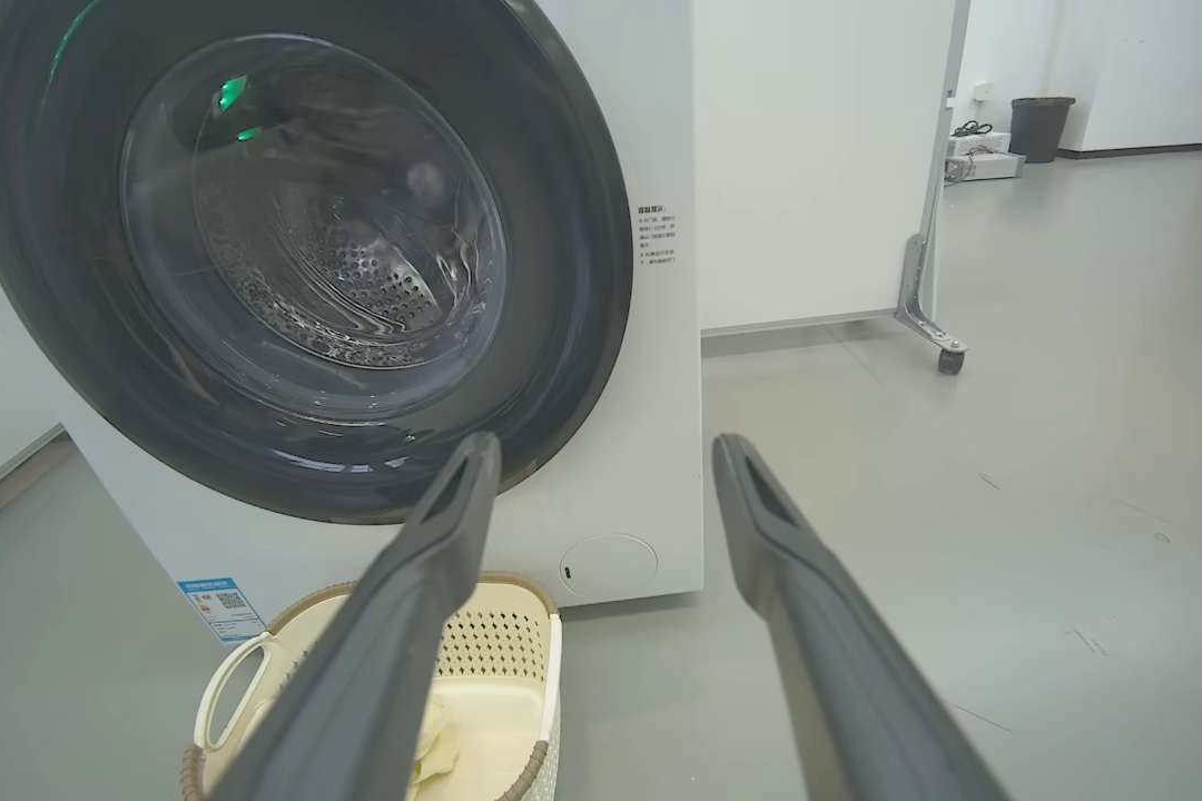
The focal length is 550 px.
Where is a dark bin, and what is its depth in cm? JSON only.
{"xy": [1041, 128], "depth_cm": 235.8}
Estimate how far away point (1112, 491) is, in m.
0.742
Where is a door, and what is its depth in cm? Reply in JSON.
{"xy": [40, 278], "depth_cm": 39.3}
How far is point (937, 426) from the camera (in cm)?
91.7
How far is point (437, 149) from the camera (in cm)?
39.5
